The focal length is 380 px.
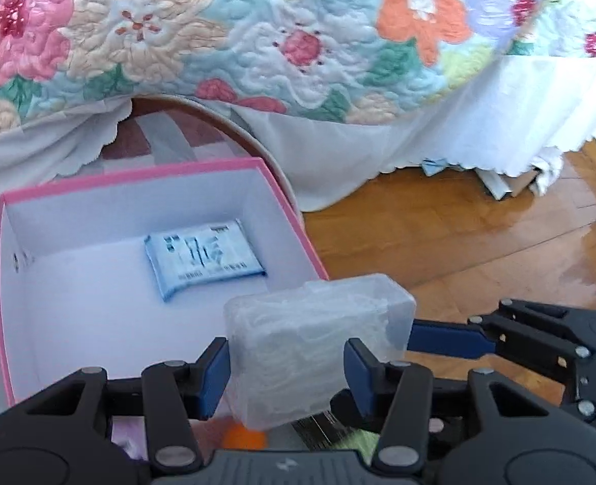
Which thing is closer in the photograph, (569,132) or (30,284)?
(30,284)

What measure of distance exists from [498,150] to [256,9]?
0.49 meters

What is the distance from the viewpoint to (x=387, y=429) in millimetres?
68

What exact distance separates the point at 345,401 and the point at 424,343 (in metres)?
0.06

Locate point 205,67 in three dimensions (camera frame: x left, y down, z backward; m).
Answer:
(0.091, -0.177, -0.348)

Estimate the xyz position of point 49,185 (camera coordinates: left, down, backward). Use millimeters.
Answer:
(235, -57, -304)

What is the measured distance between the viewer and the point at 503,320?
17.9cm

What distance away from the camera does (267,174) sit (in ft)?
1.35

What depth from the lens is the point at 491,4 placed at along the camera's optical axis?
369 mm

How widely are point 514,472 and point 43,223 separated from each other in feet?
1.37

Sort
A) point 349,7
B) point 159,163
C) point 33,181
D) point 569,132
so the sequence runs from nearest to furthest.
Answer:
point 349,7
point 33,181
point 159,163
point 569,132

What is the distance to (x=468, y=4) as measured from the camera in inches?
14.79

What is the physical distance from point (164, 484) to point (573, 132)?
2.536 feet

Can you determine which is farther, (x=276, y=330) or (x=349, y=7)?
(x=349, y=7)

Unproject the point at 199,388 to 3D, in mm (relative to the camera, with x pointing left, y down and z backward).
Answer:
(28, 41, -100)

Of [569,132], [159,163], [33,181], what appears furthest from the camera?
[569,132]

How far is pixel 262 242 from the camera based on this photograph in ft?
1.47

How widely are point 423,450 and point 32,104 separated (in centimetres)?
44.5

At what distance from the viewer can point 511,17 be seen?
0.37 metres

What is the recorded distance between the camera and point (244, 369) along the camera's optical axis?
0.14 m

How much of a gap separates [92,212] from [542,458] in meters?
0.41

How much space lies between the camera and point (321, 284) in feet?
0.59
